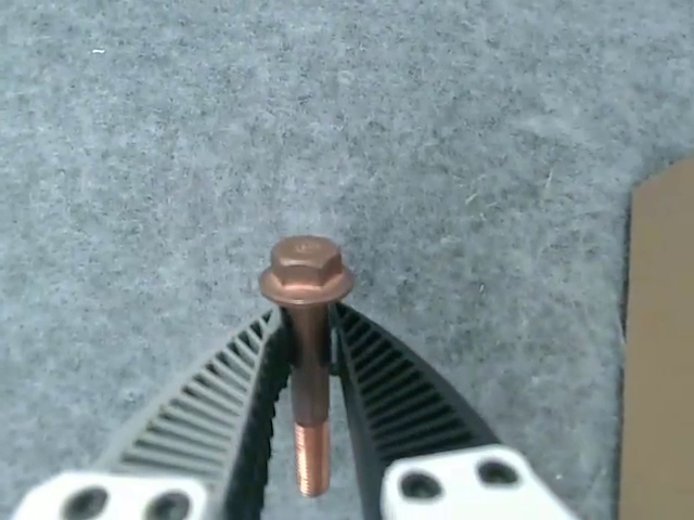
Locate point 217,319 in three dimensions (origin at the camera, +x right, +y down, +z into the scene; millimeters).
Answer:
(-45, 20, 173)

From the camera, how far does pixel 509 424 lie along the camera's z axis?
0.175 meters

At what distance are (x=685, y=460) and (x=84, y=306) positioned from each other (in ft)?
0.644

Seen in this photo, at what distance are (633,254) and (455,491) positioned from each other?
0.518 feet

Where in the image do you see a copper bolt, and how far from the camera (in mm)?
[309,337], 115 mm

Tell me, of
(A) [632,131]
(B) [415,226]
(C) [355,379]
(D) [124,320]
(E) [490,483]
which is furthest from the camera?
(A) [632,131]

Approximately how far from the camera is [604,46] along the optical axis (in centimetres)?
22.7

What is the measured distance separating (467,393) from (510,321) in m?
0.032

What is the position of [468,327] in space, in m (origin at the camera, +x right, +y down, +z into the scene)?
(0.046, 0.025, 0.183)

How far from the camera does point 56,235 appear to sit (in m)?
0.175

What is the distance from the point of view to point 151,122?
192mm

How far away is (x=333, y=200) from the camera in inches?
7.52

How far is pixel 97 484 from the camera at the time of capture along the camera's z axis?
0.232 ft

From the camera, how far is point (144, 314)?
0.171 m

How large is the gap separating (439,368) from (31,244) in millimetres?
152

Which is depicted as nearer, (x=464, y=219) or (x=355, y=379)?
(x=355, y=379)

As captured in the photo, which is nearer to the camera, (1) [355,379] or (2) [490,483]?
(2) [490,483]

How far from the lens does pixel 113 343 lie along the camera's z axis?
16.7cm

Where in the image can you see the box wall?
[662,347]
